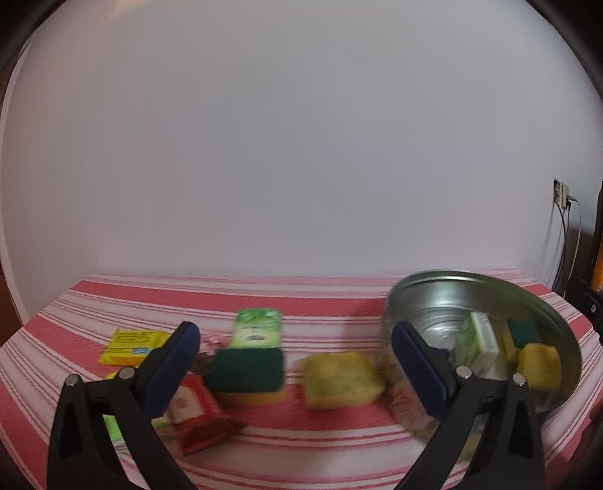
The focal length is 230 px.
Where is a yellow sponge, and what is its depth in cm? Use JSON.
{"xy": [338, 380], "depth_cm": 17.7}
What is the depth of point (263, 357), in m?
0.201
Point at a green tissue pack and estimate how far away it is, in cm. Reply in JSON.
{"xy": [256, 325], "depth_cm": 25.8}
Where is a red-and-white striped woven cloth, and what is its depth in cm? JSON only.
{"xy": [290, 446], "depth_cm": 13.7}
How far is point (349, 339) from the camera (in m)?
0.269
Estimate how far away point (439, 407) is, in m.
0.054
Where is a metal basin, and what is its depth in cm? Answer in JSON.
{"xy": [434, 300], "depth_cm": 29.4}
